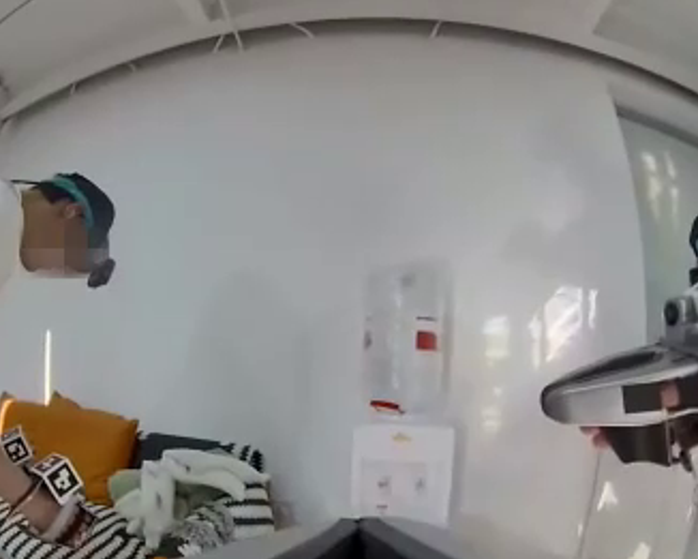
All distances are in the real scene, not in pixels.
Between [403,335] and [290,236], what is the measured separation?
65.7cm

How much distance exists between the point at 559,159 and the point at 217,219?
1.55 m

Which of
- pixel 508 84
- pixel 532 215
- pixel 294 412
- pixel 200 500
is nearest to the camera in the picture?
pixel 200 500

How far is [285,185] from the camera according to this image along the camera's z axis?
1395 mm

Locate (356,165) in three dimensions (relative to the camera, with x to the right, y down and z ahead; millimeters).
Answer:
(32, -485, 1391)

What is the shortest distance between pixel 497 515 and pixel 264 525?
2.956 ft

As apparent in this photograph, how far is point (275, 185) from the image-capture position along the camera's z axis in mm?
1400

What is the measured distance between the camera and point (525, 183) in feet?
4.34

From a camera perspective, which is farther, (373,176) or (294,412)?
(373,176)

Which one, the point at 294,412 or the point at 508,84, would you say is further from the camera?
the point at 508,84

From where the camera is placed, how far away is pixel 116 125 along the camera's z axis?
1.62 meters

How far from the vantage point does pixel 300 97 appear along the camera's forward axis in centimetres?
151.5

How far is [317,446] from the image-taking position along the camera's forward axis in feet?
3.62

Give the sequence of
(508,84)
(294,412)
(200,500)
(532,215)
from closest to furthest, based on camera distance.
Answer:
(200,500) < (294,412) < (532,215) < (508,84)

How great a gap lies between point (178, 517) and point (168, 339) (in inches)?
30.08

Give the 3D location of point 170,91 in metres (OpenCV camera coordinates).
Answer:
(-0.970, -1.105, 1.631)

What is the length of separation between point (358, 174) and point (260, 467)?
4.139 ft

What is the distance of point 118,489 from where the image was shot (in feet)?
2.61

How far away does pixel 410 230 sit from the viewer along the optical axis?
1.30 meters

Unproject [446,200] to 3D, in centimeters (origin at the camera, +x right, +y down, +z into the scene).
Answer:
(39.4, -33.2, 132.2)

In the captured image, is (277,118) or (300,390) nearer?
(300,390)

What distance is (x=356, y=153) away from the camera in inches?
55.41

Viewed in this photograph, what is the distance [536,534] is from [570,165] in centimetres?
161.1
